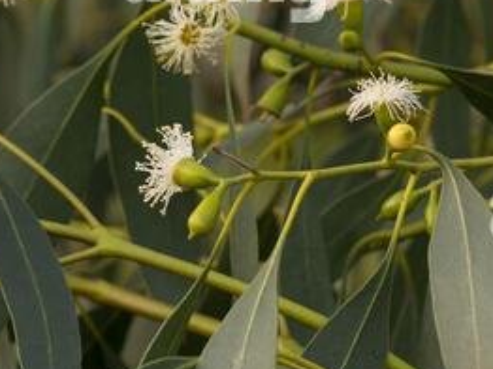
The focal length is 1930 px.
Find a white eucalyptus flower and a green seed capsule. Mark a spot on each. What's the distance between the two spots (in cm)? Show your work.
White eucalyptus flower: pixel (164, 164), depth ~ 43.0 cm
Green seed capsule: pixel (206, 213), depth ~ 41.2 cm
Difference across the image ~ 1.3 cm
Depth difference = 43.0 - 41.2 = 1.8 cm
Total distance = sqrt(difference across the image**2 + depth difference**2) = sqrt(1.3**2 + 1.8**2) = 2.2 cm
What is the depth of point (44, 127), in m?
0.488
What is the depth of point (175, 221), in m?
0.470
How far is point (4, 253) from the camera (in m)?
0.423
